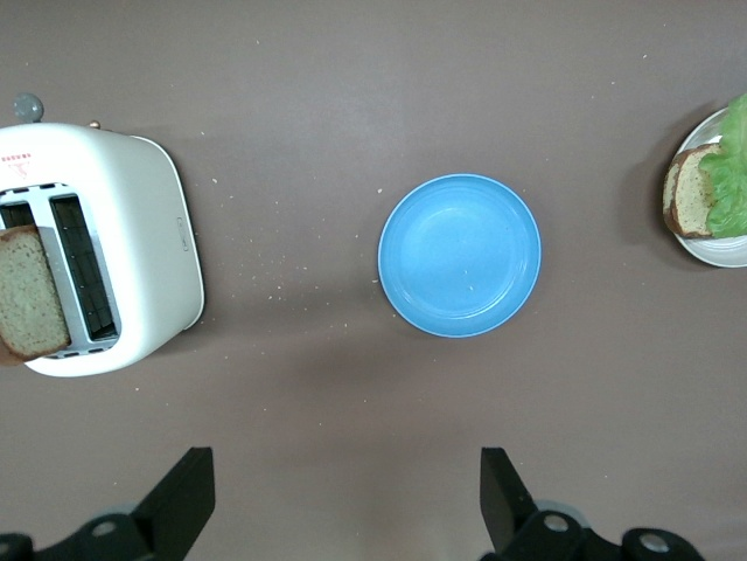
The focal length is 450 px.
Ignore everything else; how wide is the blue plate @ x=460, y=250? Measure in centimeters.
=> Best guess: 19.7 cm.
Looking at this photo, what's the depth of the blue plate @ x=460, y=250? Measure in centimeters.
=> Depth: 56.1 cm.
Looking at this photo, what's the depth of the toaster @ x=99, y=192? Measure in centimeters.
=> The toaster @ x=99, y=192 sits about 37.8 cm away.
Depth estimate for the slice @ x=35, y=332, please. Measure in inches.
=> The camera is 14.4 in from the slice @ x=35, y=332.
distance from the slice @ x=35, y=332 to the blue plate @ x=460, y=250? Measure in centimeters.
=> Approximately 43.6 cm.
